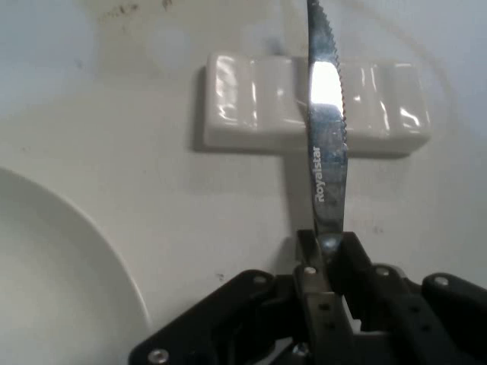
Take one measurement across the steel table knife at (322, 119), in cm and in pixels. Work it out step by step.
Physical size ≈ 1.7 cm
Edge pixels: (307, 120), (345, 118)
Apparent size = sqrt((345 - 307)^2 + (120 - 118)^2) = 38 px
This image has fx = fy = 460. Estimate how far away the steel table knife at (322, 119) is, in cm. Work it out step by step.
Distance = focal length * physical size / apparent size = 460 * 1.7 / 38 = 20.6 cm
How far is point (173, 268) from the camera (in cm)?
20.1
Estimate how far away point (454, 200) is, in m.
0.230
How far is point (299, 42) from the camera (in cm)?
23.8
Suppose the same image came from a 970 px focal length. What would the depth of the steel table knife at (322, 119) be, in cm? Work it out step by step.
Distance = focal length * physical size / apparent size = 970 * 1.7 / 38 = 43.4 cm
